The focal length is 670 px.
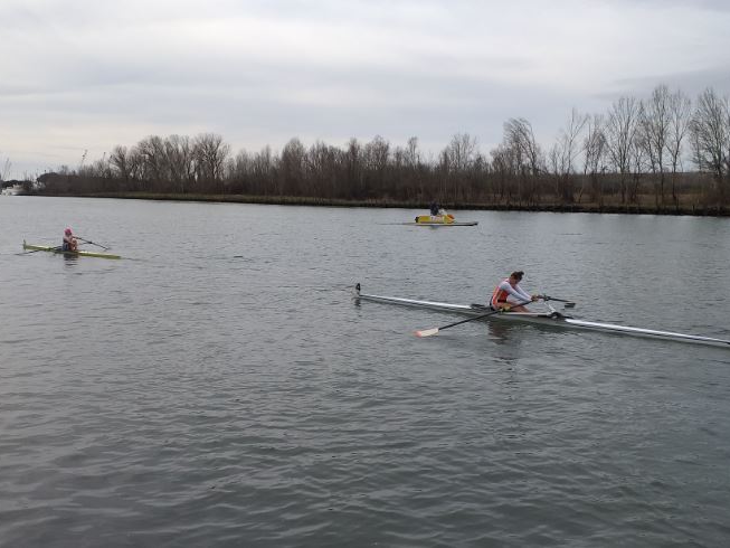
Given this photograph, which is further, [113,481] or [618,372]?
[618,372]

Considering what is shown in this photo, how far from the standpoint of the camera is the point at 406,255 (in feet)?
127

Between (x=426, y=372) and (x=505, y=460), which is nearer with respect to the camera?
(x=505, y=460)

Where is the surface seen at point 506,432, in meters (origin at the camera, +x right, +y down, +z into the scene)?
(2.22, 2.48, 10.57)

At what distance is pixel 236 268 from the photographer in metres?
31.1

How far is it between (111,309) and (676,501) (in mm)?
16551

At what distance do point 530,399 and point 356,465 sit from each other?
4.39 meters

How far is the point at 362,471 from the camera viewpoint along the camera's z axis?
8.95 meters

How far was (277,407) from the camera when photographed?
11.4 meters

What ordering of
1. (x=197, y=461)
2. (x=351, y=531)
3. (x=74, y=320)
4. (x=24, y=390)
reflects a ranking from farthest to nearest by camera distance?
(x=74, y=320) → (x=24, y=390) → (x=197, y=461) → (x=351, y=531)

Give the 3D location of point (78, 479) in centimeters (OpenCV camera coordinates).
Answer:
(-366, 262, 857)

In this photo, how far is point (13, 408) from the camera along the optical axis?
11080mm

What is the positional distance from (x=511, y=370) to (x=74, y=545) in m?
9.46

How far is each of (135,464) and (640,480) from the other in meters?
6.70

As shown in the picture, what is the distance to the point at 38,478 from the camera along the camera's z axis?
8571 millimetres

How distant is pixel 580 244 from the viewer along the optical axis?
1815 inches

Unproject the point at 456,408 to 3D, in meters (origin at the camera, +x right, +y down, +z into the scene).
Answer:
(1.57, 2.31, 11.57)

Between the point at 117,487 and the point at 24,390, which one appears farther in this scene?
the point at 24,390

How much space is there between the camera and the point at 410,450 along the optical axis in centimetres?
967

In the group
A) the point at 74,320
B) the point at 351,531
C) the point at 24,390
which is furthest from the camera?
the point at 74,320

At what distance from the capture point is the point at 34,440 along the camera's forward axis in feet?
32.2

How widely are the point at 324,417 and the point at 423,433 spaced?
165 centimetres

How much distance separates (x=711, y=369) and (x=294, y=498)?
33.7 ft
